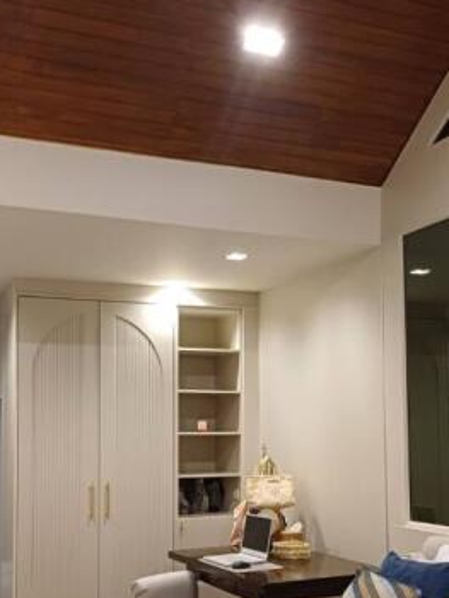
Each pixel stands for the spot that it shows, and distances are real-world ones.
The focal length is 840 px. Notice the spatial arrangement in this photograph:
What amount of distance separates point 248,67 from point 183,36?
38cm

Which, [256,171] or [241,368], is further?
[241,368]

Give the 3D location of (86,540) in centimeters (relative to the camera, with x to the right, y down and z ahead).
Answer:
(-95, 167, 579)

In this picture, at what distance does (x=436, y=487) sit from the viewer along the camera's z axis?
4.35m

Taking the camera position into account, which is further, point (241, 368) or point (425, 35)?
point (241, 368)

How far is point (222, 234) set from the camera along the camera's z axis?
15.6ft

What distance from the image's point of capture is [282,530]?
5241mm

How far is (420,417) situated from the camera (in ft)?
14.9

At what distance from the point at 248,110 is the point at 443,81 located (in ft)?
3.47

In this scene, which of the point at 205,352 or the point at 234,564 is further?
the point at 205,352

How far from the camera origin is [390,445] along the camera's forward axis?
4.81 meters

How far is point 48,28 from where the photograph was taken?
12.7 feet

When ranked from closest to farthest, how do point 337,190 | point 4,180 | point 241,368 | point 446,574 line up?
point 446,574
point 4,180
point 337,190
point 241,368

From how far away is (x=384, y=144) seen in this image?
482cm

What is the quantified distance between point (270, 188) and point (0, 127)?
147 cm

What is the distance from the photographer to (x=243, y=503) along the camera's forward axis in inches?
215

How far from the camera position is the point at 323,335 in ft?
18.6

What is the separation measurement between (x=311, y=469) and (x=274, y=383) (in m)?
0.84

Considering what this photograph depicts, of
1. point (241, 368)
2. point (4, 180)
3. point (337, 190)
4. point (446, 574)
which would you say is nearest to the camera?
point (446, 574)

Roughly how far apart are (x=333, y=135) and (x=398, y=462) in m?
1.86

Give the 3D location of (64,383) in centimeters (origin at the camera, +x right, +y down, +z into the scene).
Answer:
(-110, 59, 590)

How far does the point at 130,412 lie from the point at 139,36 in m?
2.89

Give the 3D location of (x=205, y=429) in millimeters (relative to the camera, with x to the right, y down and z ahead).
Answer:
(-144, 1015, 6516)
